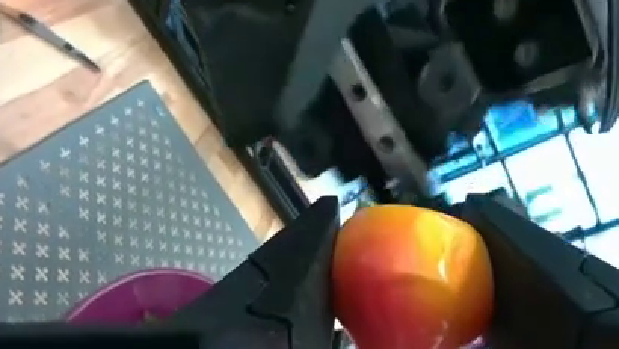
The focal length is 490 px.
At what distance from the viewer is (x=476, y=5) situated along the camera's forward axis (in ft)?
0.553

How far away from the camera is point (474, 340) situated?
3.41 inches

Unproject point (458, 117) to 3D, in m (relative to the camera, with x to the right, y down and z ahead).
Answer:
(0.054, -0.021, 0.173)

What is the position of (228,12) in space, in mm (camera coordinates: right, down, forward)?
(-22, -45, 138)

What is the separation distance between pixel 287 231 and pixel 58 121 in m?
0.438

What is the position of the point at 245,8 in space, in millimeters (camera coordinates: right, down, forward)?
(-18, -46, 136)

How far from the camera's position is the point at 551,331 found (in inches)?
2.61

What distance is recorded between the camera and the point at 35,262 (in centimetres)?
24.9

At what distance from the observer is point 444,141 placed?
0.175 metres

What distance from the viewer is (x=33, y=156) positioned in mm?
266

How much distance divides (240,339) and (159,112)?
0.339 metres

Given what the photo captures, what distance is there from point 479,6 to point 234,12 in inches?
3.52

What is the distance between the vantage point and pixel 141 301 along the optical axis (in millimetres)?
224

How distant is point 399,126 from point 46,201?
188mm

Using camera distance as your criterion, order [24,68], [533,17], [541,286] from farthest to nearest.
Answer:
[24,68] > [533,17] > [541,286]

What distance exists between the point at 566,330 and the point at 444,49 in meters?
0.125

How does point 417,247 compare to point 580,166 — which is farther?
point 580,166

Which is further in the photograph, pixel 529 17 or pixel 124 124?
pixel 124 124

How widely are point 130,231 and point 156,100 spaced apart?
0.107 meters

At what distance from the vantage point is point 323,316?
0.279 feet

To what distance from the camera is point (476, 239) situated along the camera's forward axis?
89mm

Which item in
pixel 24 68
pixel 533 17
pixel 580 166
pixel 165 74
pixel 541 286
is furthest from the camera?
pixel 580 166
